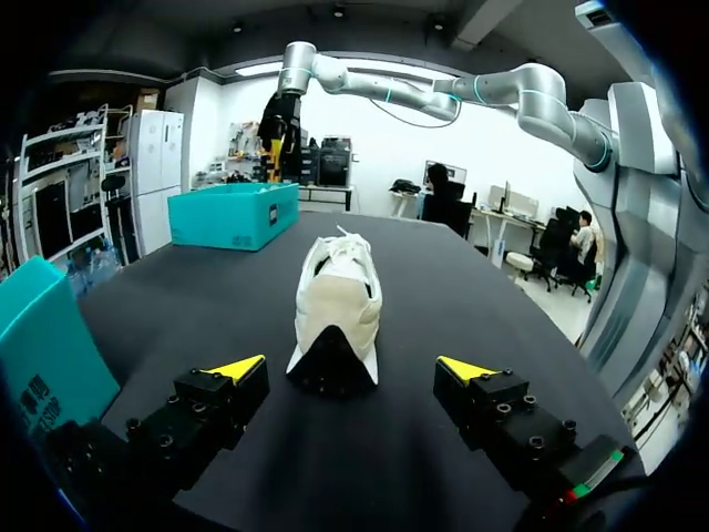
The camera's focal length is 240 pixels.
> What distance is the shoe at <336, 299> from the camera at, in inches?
Estimated at 7.3 in.
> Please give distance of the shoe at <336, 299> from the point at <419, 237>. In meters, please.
Looks like 0.666 m.
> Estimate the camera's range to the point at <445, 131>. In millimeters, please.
2649 mm, roughly.
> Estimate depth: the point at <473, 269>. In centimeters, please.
55.8 cm, roughly.
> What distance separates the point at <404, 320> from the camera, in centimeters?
Looks like 33.5 cm.
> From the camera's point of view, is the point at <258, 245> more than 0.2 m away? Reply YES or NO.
YES
